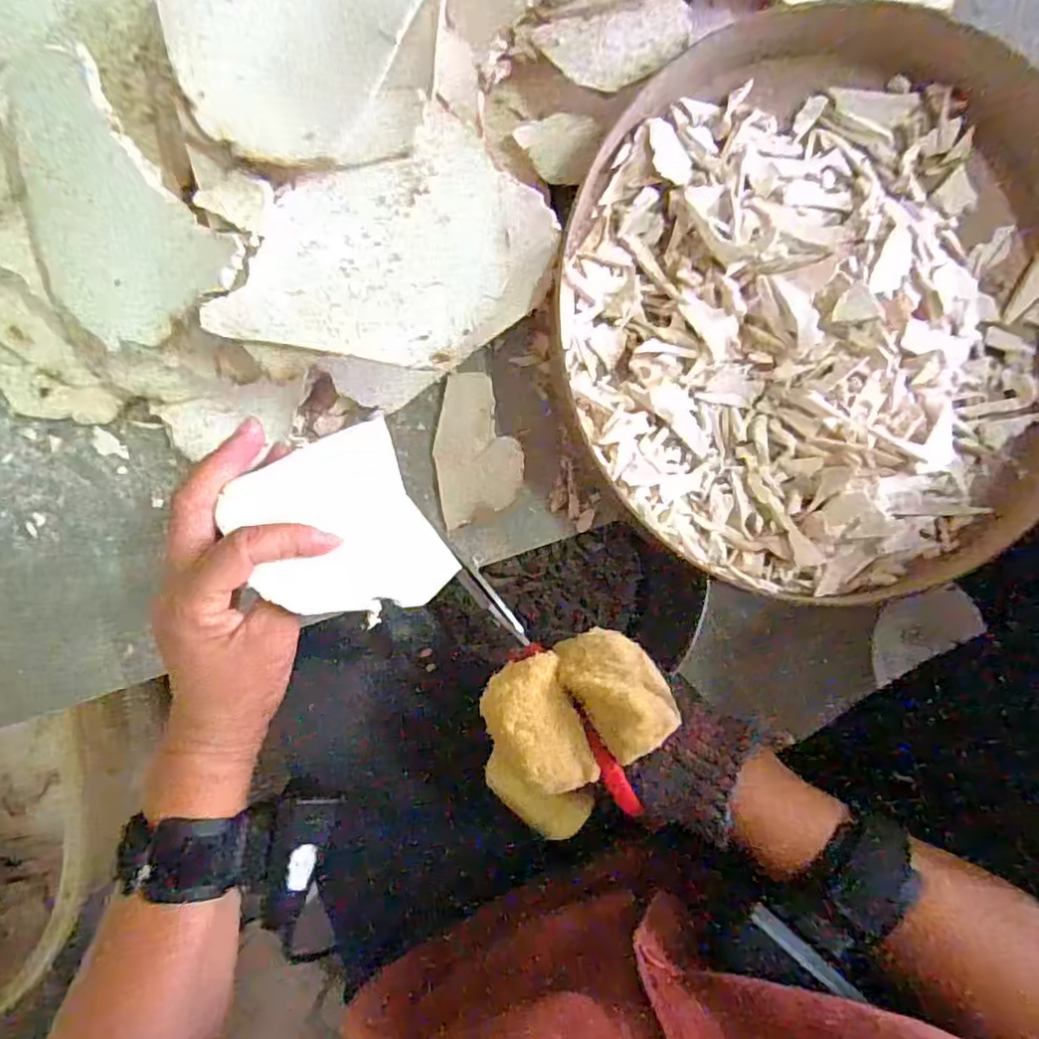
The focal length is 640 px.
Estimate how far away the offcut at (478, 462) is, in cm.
36.6
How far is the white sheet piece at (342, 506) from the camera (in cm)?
31.5
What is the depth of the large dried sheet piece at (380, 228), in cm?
28.9
